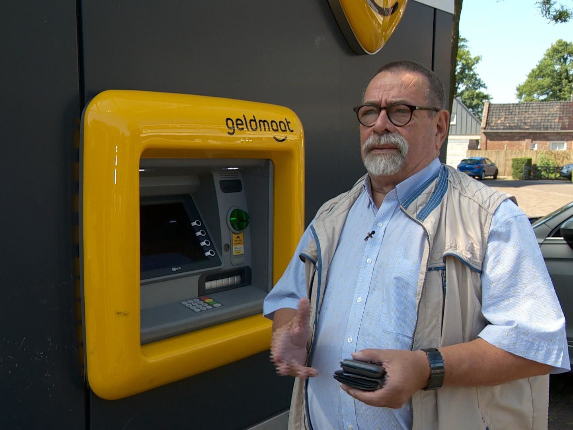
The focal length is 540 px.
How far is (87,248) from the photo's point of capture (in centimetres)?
175

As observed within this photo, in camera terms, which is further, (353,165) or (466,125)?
(466,125)

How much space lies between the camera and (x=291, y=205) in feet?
7.74

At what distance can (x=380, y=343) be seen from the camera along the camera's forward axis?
4.65 feet

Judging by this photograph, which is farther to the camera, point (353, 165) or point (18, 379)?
point (353, 165)

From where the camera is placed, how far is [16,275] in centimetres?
168

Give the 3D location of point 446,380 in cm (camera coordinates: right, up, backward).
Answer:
(37, -38, -125)

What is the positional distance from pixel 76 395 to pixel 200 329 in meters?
0.49

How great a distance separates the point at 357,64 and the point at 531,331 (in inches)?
74.1

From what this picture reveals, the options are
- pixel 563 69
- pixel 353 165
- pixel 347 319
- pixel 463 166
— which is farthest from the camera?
pixel 563 69

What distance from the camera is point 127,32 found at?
189 cm

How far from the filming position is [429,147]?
1.61 meters

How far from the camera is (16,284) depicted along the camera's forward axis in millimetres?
1686

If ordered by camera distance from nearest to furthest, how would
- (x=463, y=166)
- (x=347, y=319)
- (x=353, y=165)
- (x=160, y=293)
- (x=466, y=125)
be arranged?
(x=347, y=319), (x=160, y=293), (x=353, y=165), (x=463, y=166), (x=466, y=125)

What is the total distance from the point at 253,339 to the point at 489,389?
1.11 metres

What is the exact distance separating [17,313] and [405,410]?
3.91ft

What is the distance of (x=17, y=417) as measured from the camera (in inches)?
68.6

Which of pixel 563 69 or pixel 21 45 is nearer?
pixel 21 45

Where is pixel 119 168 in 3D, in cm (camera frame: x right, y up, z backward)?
(-53, 15, -175)

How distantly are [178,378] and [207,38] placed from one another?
1.29m

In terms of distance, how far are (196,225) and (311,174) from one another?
2.11 ft

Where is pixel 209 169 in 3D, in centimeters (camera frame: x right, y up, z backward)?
(-32, 19, -224)

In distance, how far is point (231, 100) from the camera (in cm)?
213
